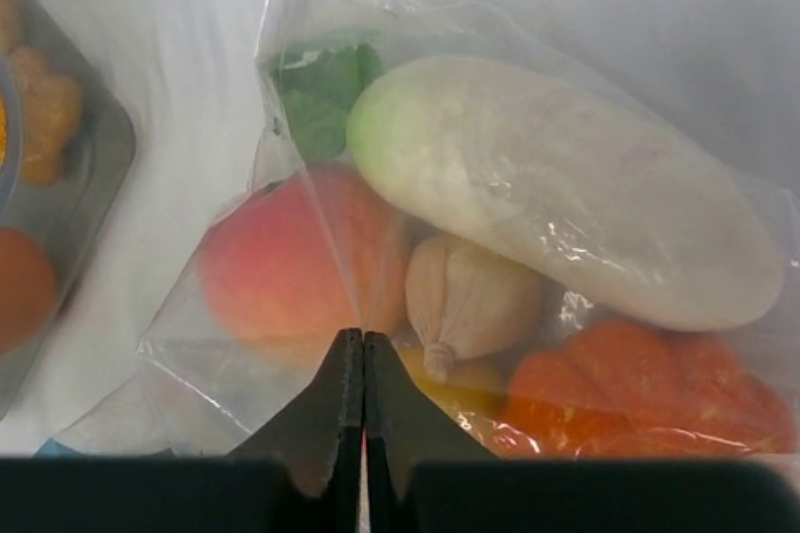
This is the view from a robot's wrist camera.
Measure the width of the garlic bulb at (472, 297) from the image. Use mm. 42 mm
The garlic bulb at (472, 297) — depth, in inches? 7.5 in
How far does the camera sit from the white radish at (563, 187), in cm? 18.0 cm
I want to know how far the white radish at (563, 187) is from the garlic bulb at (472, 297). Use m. 0.040 m
